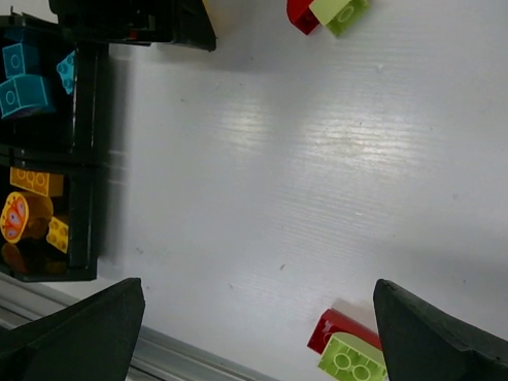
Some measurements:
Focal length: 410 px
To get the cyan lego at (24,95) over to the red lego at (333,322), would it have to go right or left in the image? right
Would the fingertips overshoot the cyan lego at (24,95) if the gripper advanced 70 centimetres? yep
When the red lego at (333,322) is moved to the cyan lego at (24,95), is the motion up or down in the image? up
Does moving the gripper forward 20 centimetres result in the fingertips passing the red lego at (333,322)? yep
